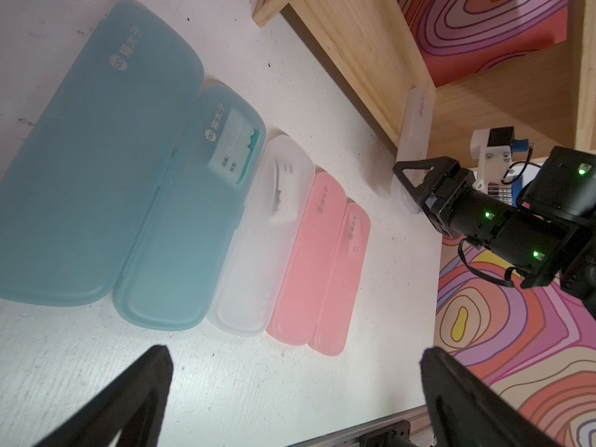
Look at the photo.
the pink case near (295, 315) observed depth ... 12.3 inches.
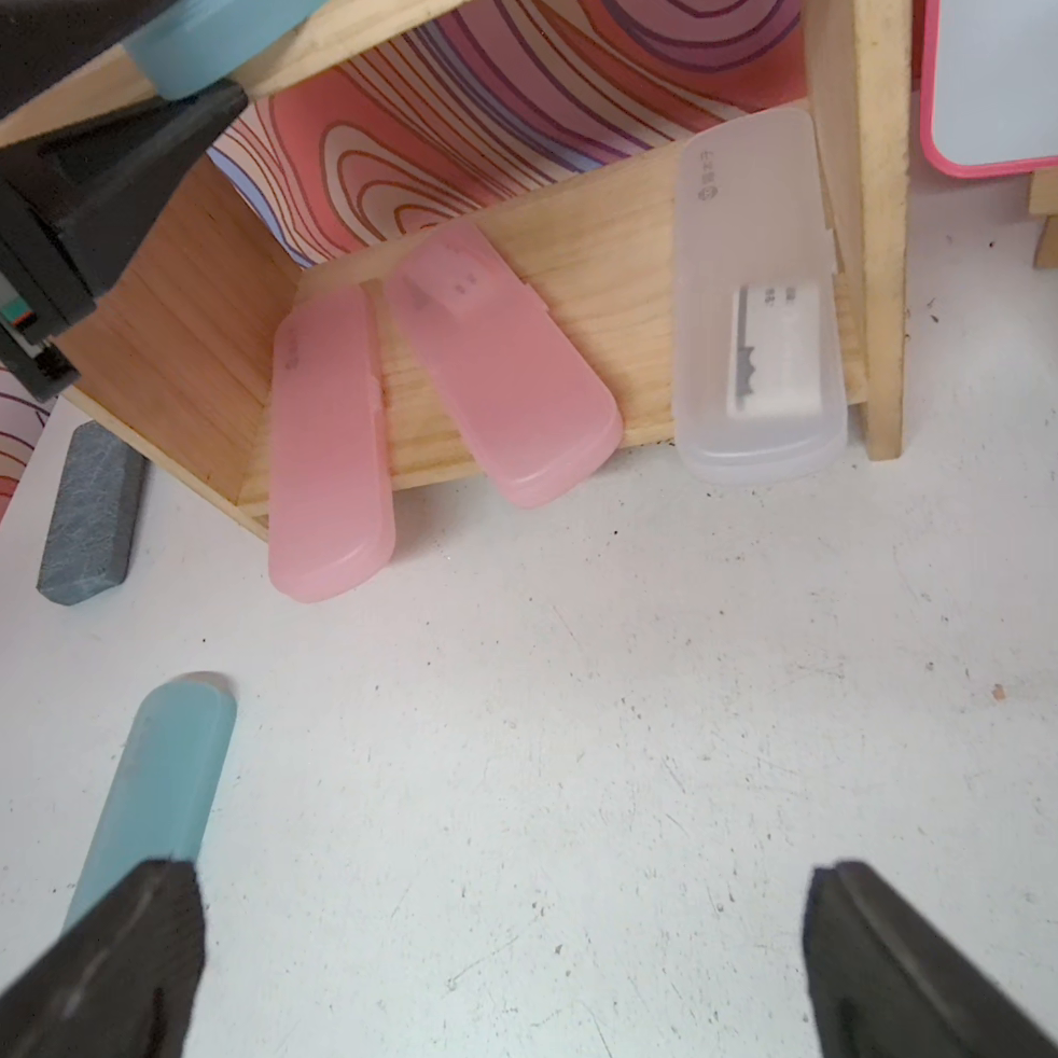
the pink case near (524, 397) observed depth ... 15.4 inches.
